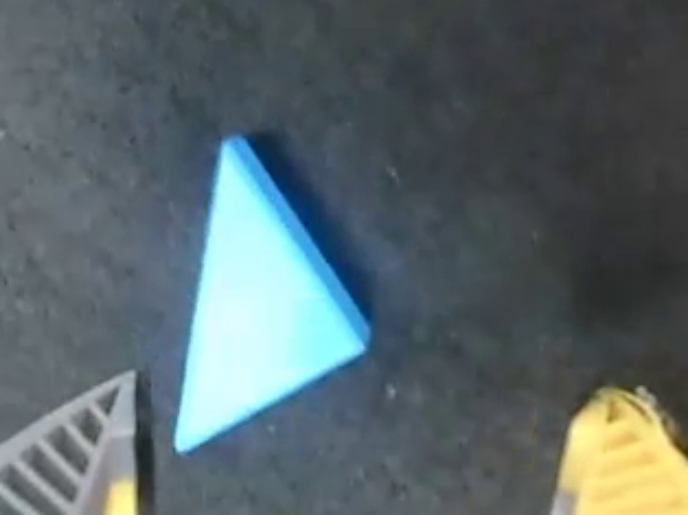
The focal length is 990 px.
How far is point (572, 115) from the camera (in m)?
0.13
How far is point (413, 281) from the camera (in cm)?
14.2
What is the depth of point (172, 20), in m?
0.14
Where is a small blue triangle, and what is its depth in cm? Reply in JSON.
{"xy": [264, 296], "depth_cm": 13.9}
